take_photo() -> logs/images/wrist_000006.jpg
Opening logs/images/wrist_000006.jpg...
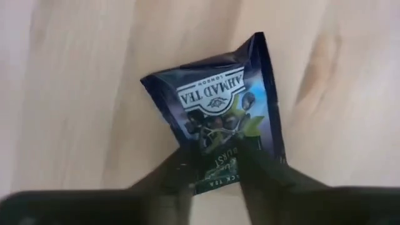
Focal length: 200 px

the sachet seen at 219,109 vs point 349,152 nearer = sachet seen at 219,109
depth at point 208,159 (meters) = 0.091
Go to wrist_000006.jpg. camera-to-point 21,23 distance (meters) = 0.095
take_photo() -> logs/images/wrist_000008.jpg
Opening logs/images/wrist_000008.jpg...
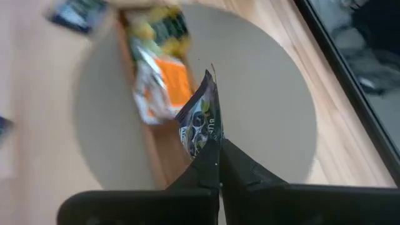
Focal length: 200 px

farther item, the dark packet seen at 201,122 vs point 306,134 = point 306,134
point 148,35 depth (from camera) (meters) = 0.267
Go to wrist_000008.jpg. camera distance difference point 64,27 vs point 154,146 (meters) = 0.080
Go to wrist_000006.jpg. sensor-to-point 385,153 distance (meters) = 0.115
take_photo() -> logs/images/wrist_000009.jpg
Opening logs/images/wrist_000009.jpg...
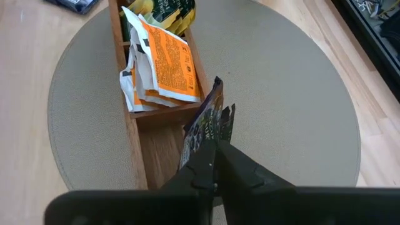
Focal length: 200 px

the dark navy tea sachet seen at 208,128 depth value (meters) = 0.129
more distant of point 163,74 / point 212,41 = point 212,41
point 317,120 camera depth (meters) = 0.259
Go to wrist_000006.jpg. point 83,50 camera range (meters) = 0.098
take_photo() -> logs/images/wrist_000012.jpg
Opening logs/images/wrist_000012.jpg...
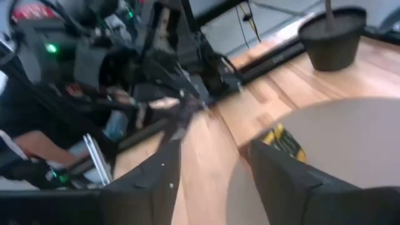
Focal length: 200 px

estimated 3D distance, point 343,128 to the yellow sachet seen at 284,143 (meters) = 0.131
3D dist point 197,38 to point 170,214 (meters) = 0.452
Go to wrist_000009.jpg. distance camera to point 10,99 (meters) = 0.200
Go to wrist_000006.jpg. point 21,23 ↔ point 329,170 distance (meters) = 0.176
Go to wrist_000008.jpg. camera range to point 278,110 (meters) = 0.334
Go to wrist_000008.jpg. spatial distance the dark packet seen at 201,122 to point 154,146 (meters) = 0.105
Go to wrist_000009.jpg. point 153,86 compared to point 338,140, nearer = point 153,86
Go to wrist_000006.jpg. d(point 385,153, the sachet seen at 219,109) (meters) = 0.105
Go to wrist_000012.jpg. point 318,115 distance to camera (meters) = 0.384
